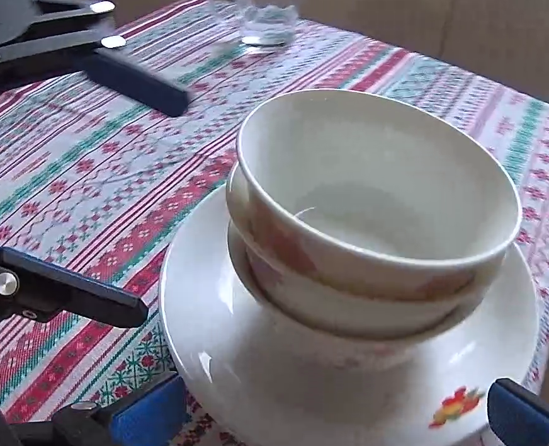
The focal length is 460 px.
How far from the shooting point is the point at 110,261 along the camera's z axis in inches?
11.09

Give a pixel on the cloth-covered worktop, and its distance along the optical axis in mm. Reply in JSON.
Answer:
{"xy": [102, 167], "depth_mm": 354}

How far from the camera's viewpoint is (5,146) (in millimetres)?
385

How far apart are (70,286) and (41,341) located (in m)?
0.132

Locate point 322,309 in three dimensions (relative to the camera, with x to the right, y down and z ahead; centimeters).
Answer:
(1.5, 2.8, 15.0)

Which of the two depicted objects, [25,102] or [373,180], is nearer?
[373,180]

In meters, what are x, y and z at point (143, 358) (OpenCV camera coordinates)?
(-0.071, 0.069, 0.235)

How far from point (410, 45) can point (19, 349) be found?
99.2 centimetres

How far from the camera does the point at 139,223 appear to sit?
0.306m

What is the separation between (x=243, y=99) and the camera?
1.379 ft

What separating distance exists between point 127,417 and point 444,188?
15.8cm

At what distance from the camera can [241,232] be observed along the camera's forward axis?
157 mm

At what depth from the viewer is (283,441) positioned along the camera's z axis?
0.546 ft

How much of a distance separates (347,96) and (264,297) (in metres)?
0.098

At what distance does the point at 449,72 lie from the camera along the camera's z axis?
0.473 metres

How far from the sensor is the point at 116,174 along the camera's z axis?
34.6cm

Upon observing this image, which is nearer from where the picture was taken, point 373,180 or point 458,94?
point 373,180

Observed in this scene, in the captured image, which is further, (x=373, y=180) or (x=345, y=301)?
(x=373, y=180)
